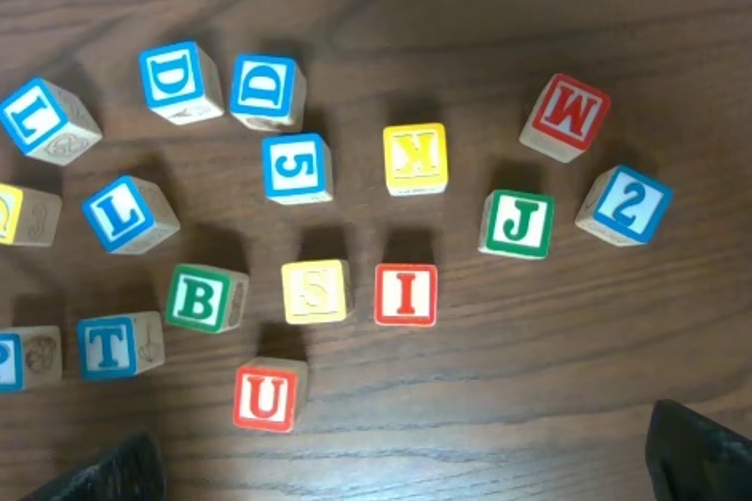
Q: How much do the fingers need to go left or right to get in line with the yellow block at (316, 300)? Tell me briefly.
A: 3.6 cm left, approximately.
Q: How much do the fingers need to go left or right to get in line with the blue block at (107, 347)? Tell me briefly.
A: 14.3 cm left, approximately.
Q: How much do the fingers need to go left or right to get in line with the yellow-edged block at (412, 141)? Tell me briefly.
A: 1.1 cm right, approximately.
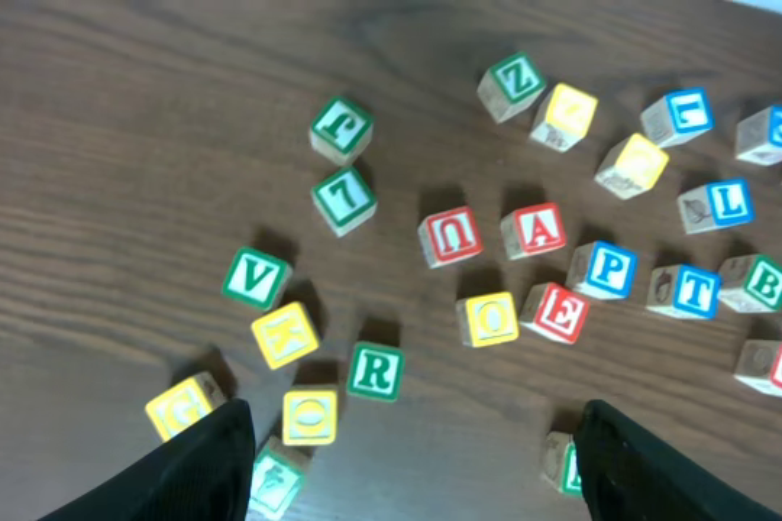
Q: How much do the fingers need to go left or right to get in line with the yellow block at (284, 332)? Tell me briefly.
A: 7.4 cm left, approximately.
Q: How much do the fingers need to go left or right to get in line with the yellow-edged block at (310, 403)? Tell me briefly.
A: 5.8 cm left, approximately.
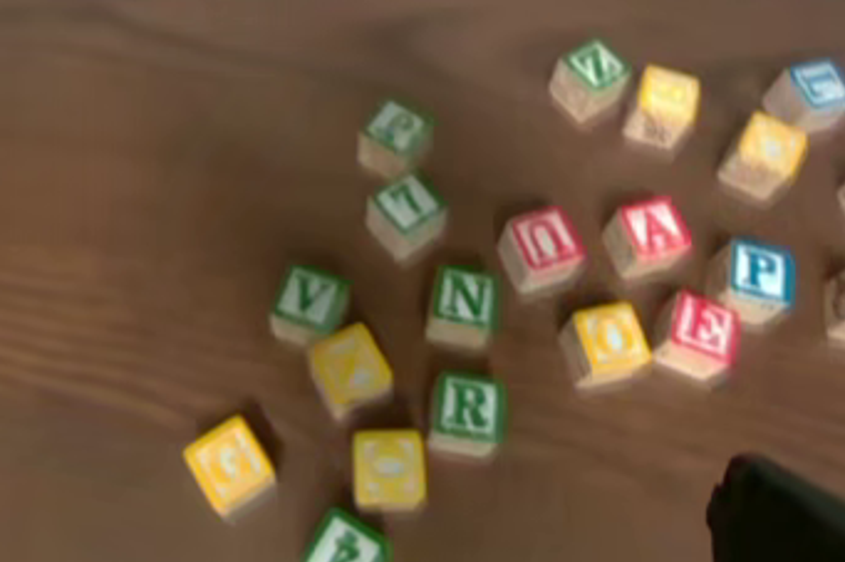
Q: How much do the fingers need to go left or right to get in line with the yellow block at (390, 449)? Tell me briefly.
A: 3.1 cm right, approximately.
